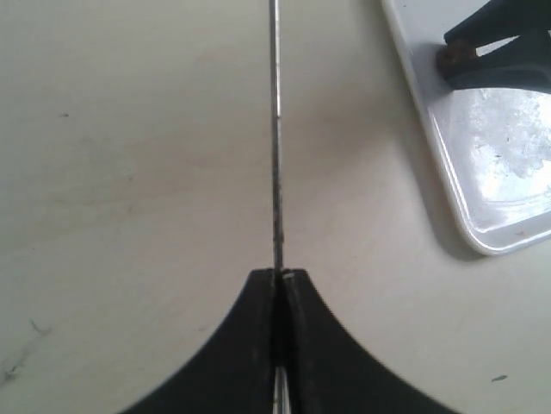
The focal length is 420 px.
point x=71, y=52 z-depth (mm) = 239
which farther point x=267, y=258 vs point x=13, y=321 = point x=267, y=258
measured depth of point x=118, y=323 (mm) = 215
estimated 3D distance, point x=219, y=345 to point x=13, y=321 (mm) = 168
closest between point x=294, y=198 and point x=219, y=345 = point x=219, y=345
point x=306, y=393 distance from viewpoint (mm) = 63
